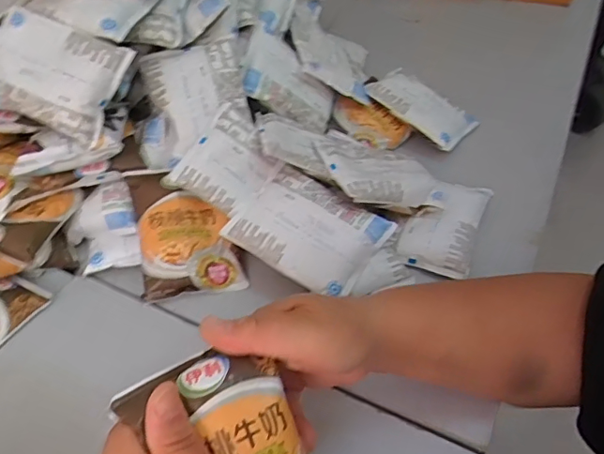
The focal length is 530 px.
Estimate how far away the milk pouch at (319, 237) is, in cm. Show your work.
Edges: (248, 200), (363, 269)
Real size: about 12.3 cm
Apparent size = sqrt((363 - 248)^2 + (269 - 200)^2) = 134 px
Depth = focal length * real size / apparent size = 530 * 12.3 / 134 = 48.6 cm
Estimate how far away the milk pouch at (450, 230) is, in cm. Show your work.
Edges: (455, 184), (429, 272)
Real size: about 9.1 cm
Apparent size = sqrt((455 - 429)^2 + (272 - 184)^2) = 92 px
Depth = focal length * real size / apparent size = 530 * 9.1 / 92 = 52.4 cm
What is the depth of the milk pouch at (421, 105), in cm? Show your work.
Edges: (380, 79), (462, 139)
Real size: about 12.5 cm
Apparent size = sqrt((462 - 380)^2 + (139 - 79)^2) = 102 px
Depth = focal length * real size / apparent size = 530 * 12.5 / 102 = 65.0 cm
